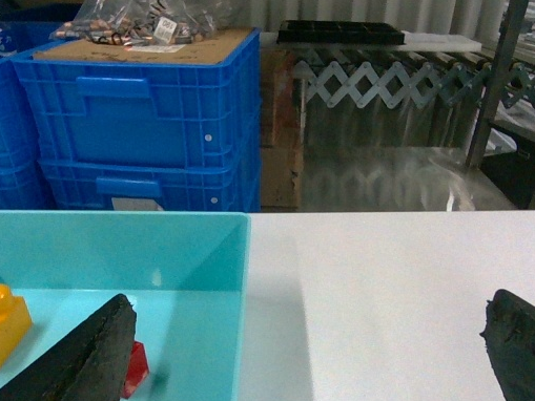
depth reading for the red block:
36.3cm
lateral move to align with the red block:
left by 12.4cm
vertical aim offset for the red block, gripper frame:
down by 23.4cm
